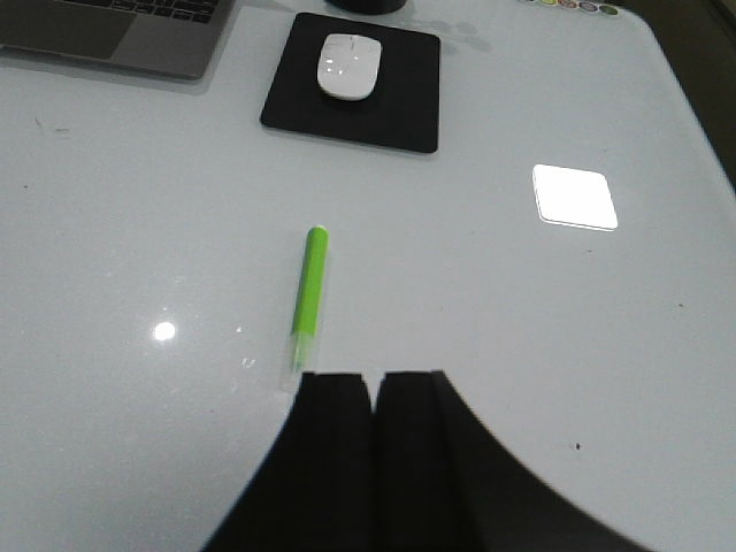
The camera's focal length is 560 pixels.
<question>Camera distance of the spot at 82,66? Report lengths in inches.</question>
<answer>20.7</answer>
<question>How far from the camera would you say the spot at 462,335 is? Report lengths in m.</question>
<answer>0.397</answer>
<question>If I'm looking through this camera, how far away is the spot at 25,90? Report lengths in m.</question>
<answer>0.496</answer>
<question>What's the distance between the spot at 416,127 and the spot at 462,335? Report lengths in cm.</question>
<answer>22.7</answer>
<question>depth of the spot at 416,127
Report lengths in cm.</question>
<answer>53.5</answer>
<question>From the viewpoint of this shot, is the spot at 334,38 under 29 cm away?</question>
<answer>no</answer>
